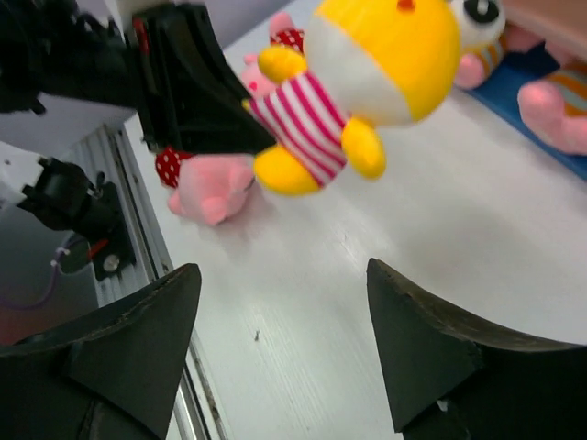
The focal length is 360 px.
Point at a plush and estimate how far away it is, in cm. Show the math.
Position in the image: (215, 183)
Endpoints: (179, 173), (246, 198)
Span in the image = sqrt((246 - 179)^2 + (198 - 173)^2) = 72 px
Actual span: about 9.5 cm
Distance from the camera = focal length * actual span / span in the image = 360 * 9.5 / 72 = 47.5 cm
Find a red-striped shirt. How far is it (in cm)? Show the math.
Position in the image: (298, 114)
Endpoints: (277, 89), (345, 162)
Span in the image = sqrt((345 - 277)^2 + (162 - 89)^2) = 100 px
Actual span: about 7.3 cm
Distance from the camera = focal length * actual span / span in the image = 360 * 7.3 / 100 = 26.3 cm
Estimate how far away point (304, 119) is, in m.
0.256
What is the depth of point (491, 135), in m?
0.445
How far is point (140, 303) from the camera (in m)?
0.098
